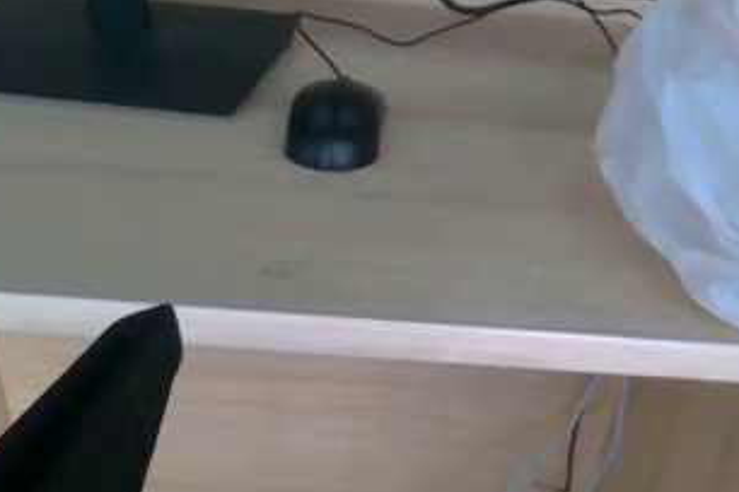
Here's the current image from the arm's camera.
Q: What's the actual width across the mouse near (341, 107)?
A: 2.0 in
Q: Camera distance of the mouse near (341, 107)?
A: 16.5 in
